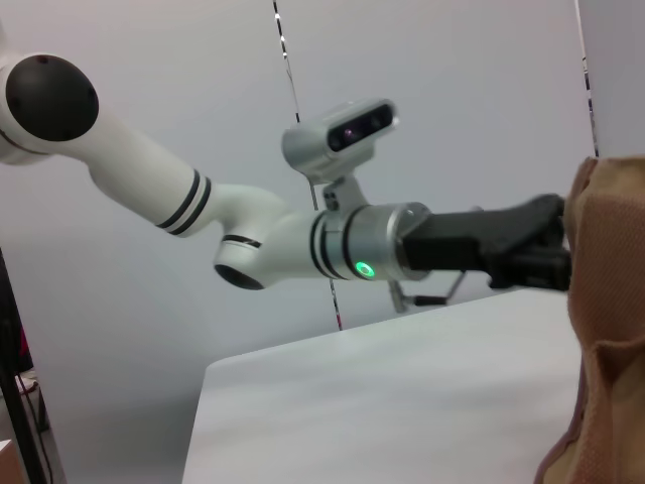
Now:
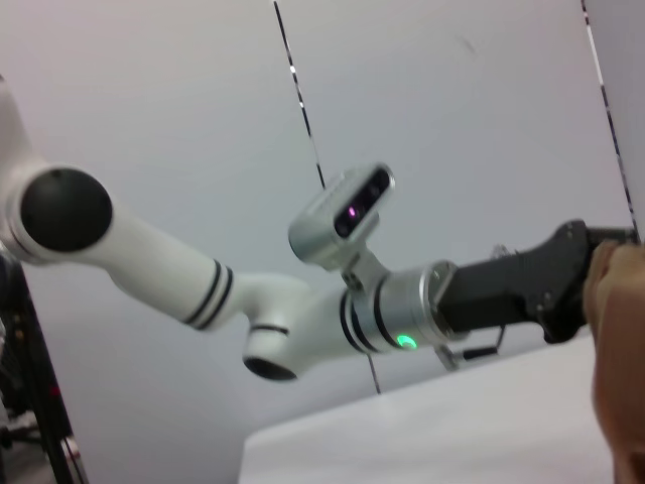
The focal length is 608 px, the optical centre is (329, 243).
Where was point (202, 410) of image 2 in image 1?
[164, 337]
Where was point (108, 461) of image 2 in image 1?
[66, 382]
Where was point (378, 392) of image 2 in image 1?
[340, 329]
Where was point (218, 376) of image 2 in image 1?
[182, 304]
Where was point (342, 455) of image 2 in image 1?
[304, 381]
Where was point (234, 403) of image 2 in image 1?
[197, 331]
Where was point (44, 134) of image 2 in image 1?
[9, 42]
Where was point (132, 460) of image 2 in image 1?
[91, 382]
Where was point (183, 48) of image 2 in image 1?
out of view
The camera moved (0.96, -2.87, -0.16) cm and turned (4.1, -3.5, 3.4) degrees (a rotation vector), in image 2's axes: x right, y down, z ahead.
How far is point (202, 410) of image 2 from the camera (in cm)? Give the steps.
Match in image 1: (164, 337)
Lens distortion: small
Corrected for the turn = (164, 337) rotated by (-4.1, 3.5, -3.4) degrees = (208, 389)
Disparity in y = 389 - 410 = -21 px
Pixels from centre = 389 - 243 = 146 px
Depth = (focal length * move down - pixels from centre * move ahead) / disparity = (608 * (-2.87) - 146 * (-0.16)) / (-21) = (-1744.96 - (-23.36)) / (-21) = -1721.6 / (-21) = 82.0 cm
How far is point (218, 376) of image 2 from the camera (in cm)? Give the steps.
Match in image 1: (182, 304)
Lens distortion: small
Corrected for the turn = (182, 304) rotated by (-4.1, 3.5, -3.4) degrees = (225, 355)
Disparity in y = 355 - 376 = -21 px
Pixels from centre = 355 - 243 = 112 px
Depth = (focal length * move down - pixels from centre * move ahead) / disparity = (608 * (-2.87) - 112 * (-0.16)) / (-21) = (-1744.96 - (-17.92)) / (-21) = -1727.04 / (-21) = 82.2 cm
